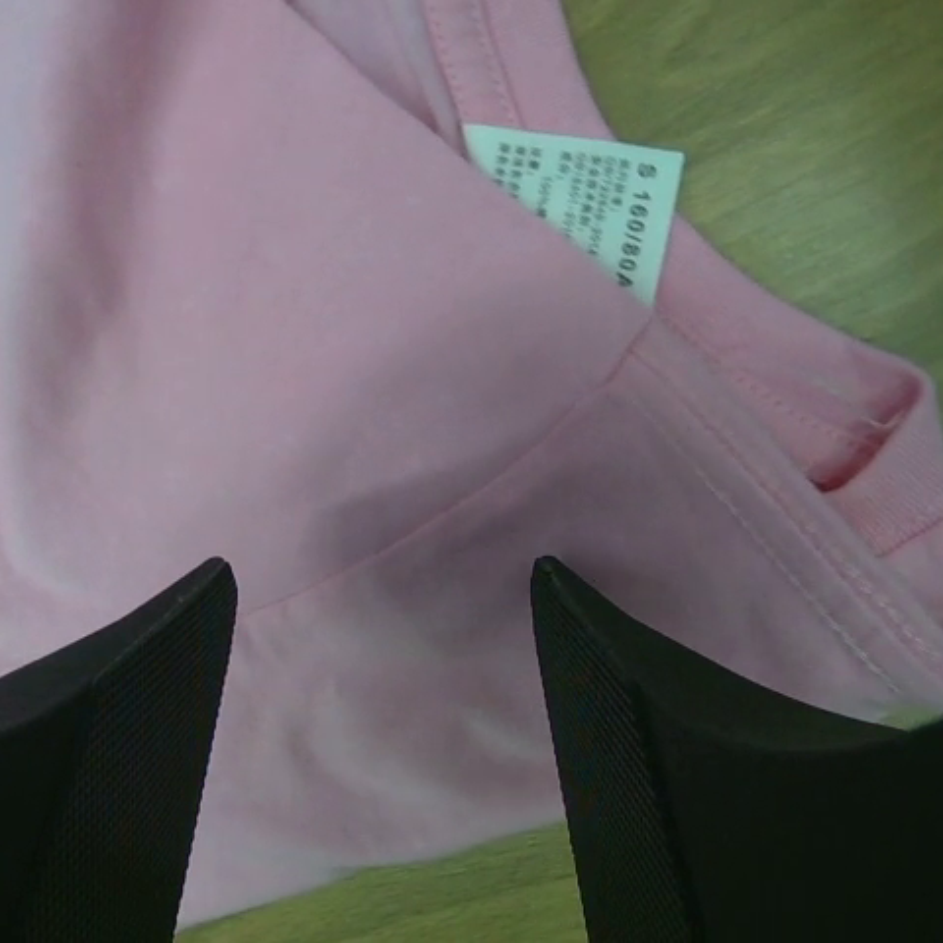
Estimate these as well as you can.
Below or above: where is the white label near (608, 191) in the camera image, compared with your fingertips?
The white label near (608, 191) appears above the fingertips in the camera image.
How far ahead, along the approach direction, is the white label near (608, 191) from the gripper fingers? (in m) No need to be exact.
Around 0.05 metres forward.
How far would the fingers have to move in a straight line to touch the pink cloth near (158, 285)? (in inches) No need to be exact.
3 inches.
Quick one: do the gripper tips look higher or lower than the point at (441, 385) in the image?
The gripper tips are lower in the image.
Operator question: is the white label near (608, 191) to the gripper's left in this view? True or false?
False
